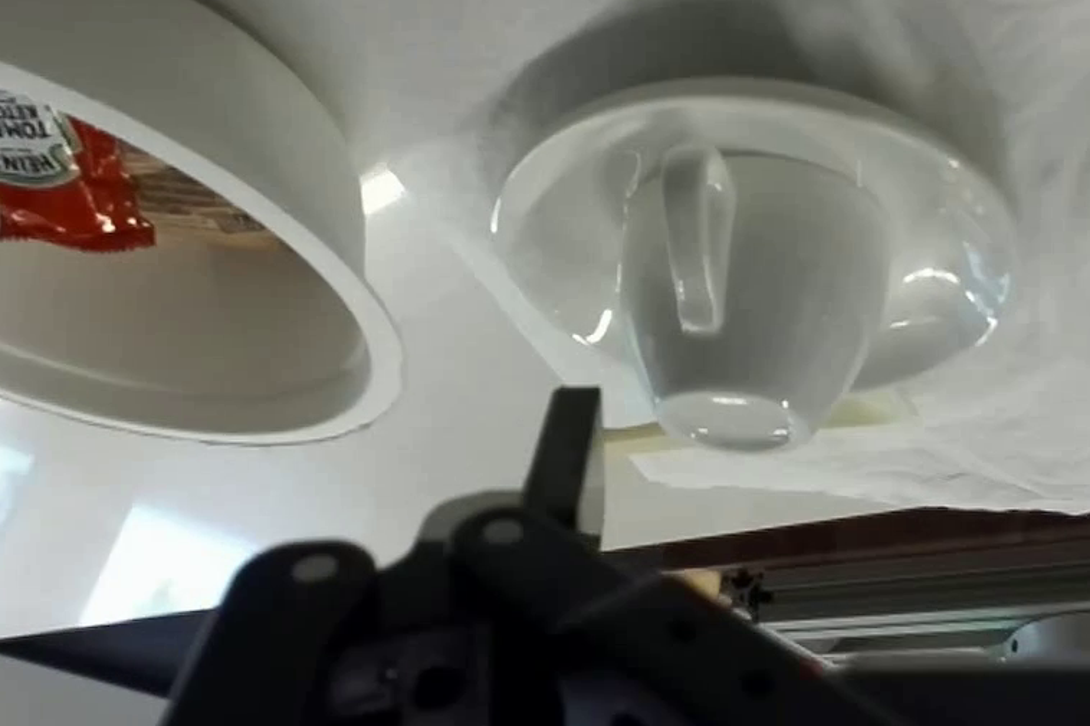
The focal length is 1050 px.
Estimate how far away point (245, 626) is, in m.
0.098
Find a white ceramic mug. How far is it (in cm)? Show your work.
Position in the image: (758, 232)
Endpoints: (723, 446), (774, 157)
Size in pixels = sqrt((774 - 723)^2 + (446 - 157)^2) = 293 px
Actual size: about 6.2 cm
Distance = focal length * actual size / size in pixels = 1050 * 6.2 / 293 = 22.2 cm
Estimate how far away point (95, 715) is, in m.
4.134
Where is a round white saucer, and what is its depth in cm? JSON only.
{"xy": [560, 210], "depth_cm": 23.4}
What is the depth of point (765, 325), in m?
0.212
